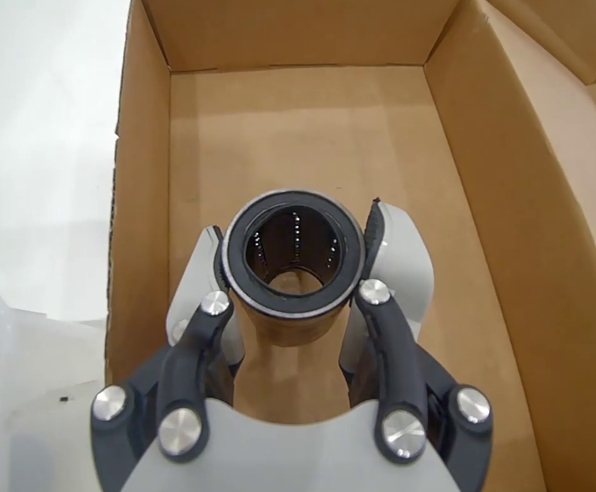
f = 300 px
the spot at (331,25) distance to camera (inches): 7.5
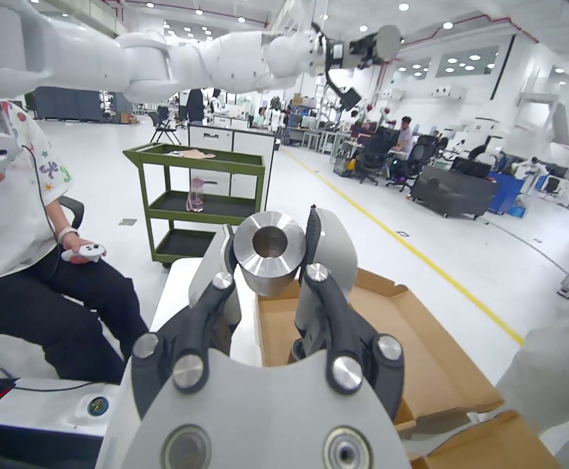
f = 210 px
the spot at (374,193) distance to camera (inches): 140.6
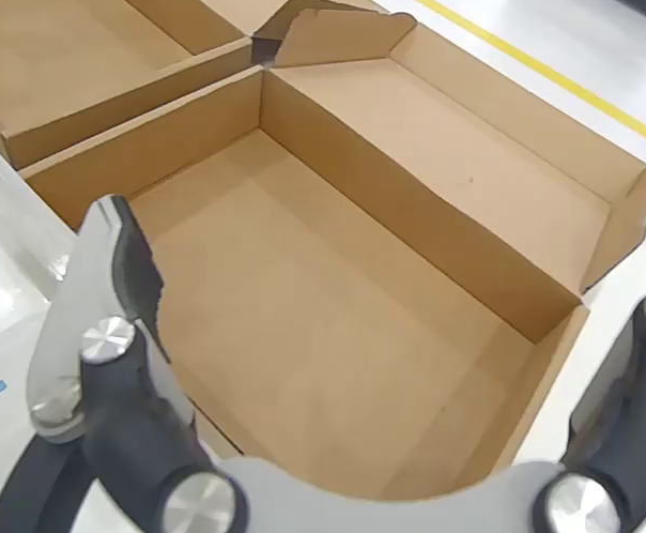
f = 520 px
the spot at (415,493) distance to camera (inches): 13.0
